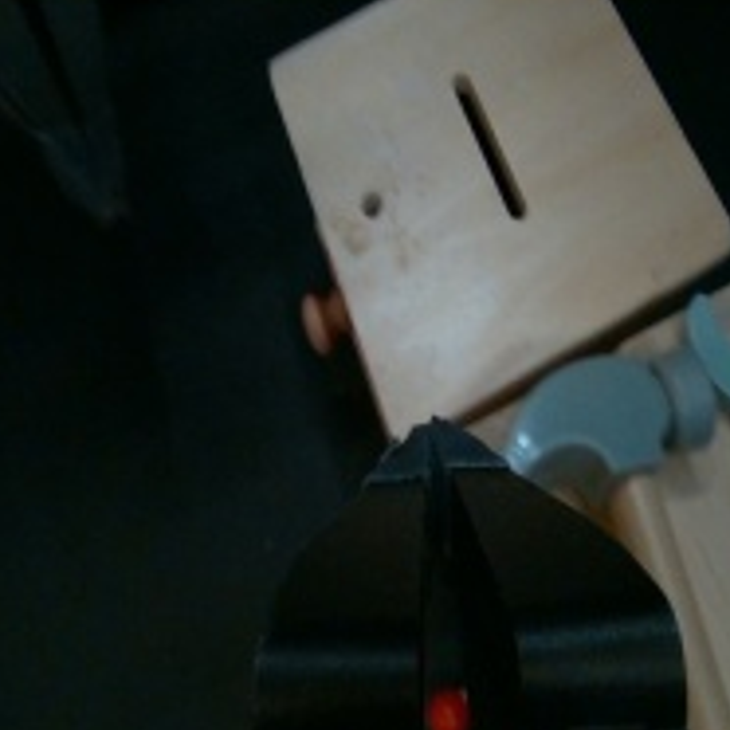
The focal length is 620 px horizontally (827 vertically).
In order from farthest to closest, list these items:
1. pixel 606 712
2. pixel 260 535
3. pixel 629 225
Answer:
pixel 260 535
pixel 629 225
pixel 606 712

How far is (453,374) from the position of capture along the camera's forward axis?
234 mm

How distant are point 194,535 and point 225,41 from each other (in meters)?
0.286

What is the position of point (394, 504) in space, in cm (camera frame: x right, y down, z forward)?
(0.5, 1.7, 10.3)

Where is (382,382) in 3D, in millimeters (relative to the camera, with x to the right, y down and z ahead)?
(7, 5, 242)

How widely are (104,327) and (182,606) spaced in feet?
0.514

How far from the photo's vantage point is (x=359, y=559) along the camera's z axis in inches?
3.45

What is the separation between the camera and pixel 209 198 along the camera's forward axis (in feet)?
1.453

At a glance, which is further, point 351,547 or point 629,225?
point 629,225

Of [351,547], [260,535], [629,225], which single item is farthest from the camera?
[260,535]

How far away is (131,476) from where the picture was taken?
1.278 feet

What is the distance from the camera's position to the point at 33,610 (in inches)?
14.69

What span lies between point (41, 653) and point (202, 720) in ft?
0.342

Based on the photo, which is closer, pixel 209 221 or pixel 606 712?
pixel 606 712

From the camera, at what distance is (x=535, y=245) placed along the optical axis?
0.243 metres

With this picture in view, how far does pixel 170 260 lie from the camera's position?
43.3cm

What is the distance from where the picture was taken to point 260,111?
458 mm

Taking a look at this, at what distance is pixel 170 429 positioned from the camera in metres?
0.395

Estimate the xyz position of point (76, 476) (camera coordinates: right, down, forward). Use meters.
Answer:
(-0.181, 0.053, 0.395)

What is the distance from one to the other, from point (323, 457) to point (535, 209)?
0.180 m

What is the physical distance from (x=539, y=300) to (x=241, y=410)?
0.710 ft

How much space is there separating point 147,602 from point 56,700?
0.063 meters

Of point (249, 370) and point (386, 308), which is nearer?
point (386, 308)
